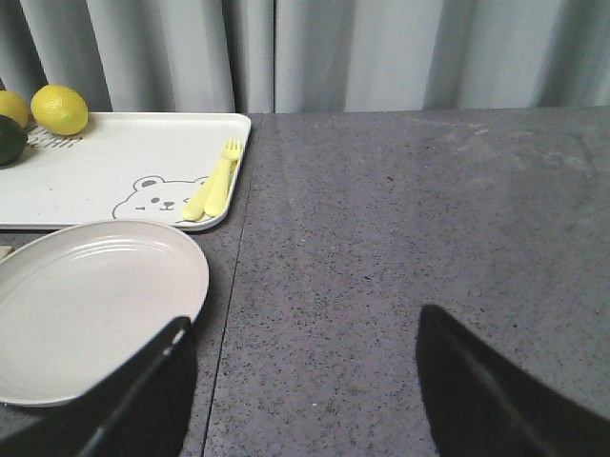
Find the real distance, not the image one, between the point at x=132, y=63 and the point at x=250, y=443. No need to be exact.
0.58 m
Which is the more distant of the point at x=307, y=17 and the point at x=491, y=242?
the point at x=307, y=17
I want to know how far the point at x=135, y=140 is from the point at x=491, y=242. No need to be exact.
0.47 m
